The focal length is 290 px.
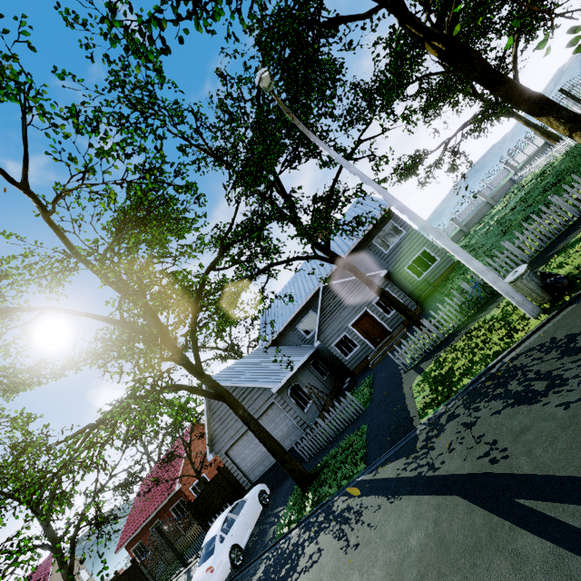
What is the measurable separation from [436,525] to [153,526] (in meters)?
29.7

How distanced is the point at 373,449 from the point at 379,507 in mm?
2594

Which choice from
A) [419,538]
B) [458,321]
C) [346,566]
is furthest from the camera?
[458,321]

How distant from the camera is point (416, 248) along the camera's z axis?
20.5 meters

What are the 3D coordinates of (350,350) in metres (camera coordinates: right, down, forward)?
(4.08, 4.08, 19.64)

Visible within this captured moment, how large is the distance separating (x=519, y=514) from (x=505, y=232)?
15.9 meters

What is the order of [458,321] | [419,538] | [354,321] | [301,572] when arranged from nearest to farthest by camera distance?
[419,538] → [301,572] → [458,321] → [354,321]

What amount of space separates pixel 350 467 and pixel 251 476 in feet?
34.2

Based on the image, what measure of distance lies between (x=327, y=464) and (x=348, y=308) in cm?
1029

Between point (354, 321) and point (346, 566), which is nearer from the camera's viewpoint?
point (346, 566)

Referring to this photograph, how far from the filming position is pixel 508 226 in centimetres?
1650

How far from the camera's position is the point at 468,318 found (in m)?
10.9

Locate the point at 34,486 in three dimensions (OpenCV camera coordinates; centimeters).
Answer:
(-764, 585, 868)

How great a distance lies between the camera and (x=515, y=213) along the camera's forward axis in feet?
58.7

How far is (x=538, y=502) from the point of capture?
12.7ft

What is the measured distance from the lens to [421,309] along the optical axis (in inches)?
744

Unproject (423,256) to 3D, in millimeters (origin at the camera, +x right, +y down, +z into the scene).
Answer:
(9357, -2395, 20438)

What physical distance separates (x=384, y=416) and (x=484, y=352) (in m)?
4.10

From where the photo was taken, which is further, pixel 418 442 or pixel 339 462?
pixel 339 462

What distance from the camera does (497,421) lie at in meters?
5.66

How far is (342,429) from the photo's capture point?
43.1 ft

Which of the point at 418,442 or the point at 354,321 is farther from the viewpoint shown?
the point at 354,321

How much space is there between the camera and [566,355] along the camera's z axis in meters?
5.54
